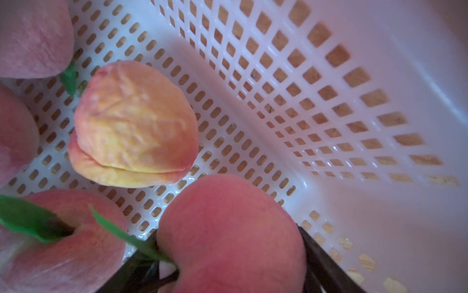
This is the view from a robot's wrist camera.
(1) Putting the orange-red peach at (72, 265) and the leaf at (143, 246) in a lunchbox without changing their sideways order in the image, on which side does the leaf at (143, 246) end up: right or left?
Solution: Right
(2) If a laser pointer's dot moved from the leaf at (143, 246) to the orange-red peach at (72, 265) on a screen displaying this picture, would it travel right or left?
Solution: Left
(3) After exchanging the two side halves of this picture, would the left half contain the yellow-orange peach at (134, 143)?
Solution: No
